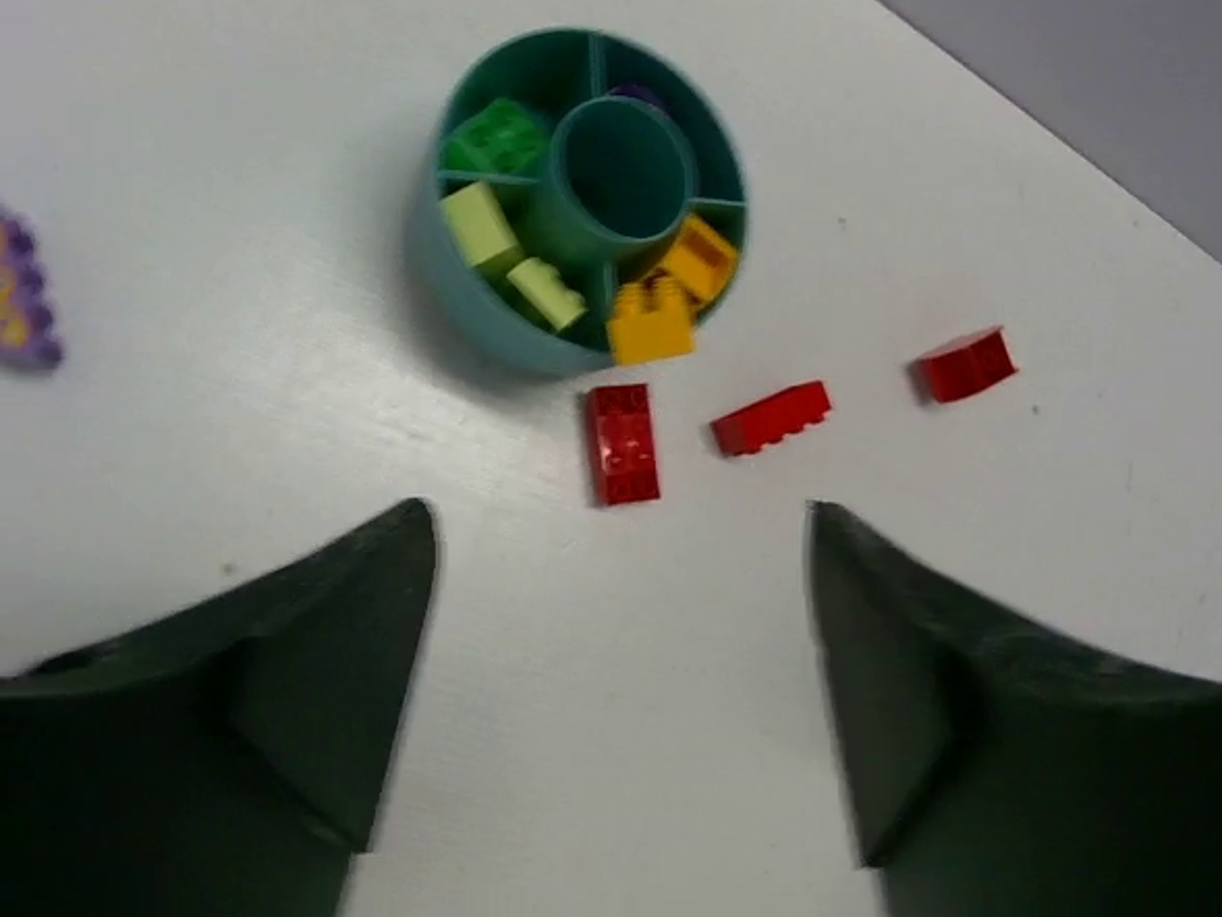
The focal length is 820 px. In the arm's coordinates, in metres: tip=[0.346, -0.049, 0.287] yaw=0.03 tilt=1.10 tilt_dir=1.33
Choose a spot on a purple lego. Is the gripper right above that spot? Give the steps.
Purple lego: at (34, 335)
Where the gripper would land: (377, 535)
Error right in the picture: about -0.141 m
Error up in the picture: about 0.077 m
Picture right, in the arm's axes = (cos(yaw), sin(yaw)) = (cos(0.03), sin(0.03)) = (1.000, 0.030)
Picture up, in the arm's axes = (-sin(yaw), cos(yaw)) = (-0.030, 1.000)
Move = error right * picture right + error up * picture up = -0.141 * (1.000, 0.030) + 0.077 * (-0.030, 1.000) = (-0.143, 0.073) m
New position = tip + move = (0.346, -0.049) + (-0.143, 0.073) = (0.203, 0.024) m
Length of the move = sqrt((-0.143)^2 + 0.073^2) = 0.161 m
Lined up (within 0.02 m)? 0.161 >= 0.02, so no
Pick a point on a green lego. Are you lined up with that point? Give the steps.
Green lego: at (478, 220)
Where the gripper would land: (377, 535)
Error right in the picture: about 0.019 m
Error up in the picture: about 0.127 m
Picture right, in the arm's axes = (cos(yaw), sin(yaw)) = (cos(0.03), sin(0.03)) = (1.000, 0.030)
Picture up, in the arm's axes = (-sin(yaw), cos(yaw)) = (-0.030, 1.000)
Move = error right * picture right + error up * picture up = 0.019 * (1.000, 0.030) + 0.127 * (-0.030, 1.000) = (0.015, 0.128) m
New position = tip + move = (0.346, -0.049) + (0.015, 0.128) = (0.361, 0.079) m
Length of the move = sqrt(0.015^2 + 0.128^2) = 0.129 m
Lined up (within 0.02 m)? 0.129 >= 0.02, so no
